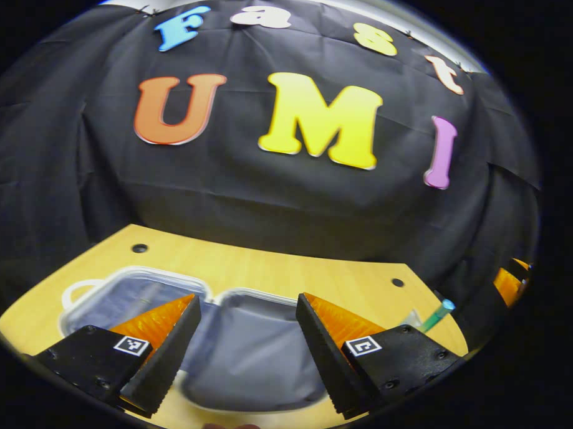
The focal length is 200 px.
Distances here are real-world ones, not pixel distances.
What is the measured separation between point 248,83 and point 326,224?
1.718 feet

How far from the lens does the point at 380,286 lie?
52.9 cm

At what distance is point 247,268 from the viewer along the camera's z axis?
1.670ft

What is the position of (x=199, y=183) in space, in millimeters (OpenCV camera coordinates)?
(-247, -103, 524)

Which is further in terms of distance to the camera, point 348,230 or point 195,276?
point 348,230

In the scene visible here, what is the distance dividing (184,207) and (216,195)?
0.12m

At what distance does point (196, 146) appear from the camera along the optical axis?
48.8cm

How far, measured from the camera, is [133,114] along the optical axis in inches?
16.72

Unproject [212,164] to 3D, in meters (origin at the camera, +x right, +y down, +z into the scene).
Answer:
(-0.202, -0.162, 0.509)

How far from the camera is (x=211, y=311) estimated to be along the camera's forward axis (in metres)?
0.26

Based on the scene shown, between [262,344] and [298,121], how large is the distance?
575mm

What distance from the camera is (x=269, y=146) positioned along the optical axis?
0.50 metres

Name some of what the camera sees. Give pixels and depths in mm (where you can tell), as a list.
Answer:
- wooden table (292,271): 542 mm
- teal bottle (438,313)
- suitcase (255,344): 264 mm

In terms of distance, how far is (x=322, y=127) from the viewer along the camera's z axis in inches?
19.02

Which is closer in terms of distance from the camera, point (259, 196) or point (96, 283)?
point (96, 283)

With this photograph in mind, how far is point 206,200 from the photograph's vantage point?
542mm

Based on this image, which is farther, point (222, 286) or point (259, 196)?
point (259, 196)

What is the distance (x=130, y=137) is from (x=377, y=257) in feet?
3.21
